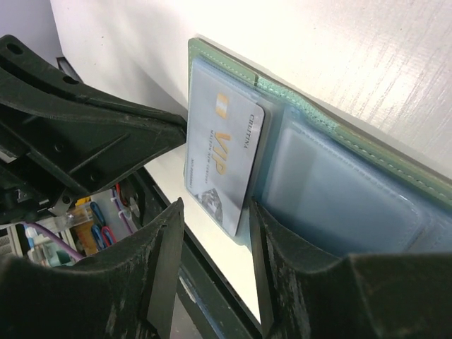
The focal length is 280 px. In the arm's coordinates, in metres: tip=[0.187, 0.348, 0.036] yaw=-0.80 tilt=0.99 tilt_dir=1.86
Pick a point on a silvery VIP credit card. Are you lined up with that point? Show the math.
Silvery VIP credit card: pixel (222, 155)
Going straight down, the gripper lands at: (234, 199)
Offset right in the image ≈ -0.010 m
Offset up in the image ≈ 0.023 m
Image right, in the arm's axes = (cos(yaw), sin(yaw)) = (cos(-0.80), sin(-0.80)) = (0.697, -0.717)
Image up, in the arm's axes = (-sin(yaw), cos(yaw)) = (0.717, 0.697)
Move = offset right * image right + offset up * image up = -0.010 * (0.697, -0.717) + 0.023 * (0.717, 0.697) = (0.010, 0.023) m
Target = tip + move = (0.187, 0.348) + (0.010, 0.023) = (0.197, 0.371) m
Length of the move = sqrt(0.010^2 + 0.023^2) = 0.025 m
Lined up (within 0.02 m)? 0.025 >= 0.02, so no
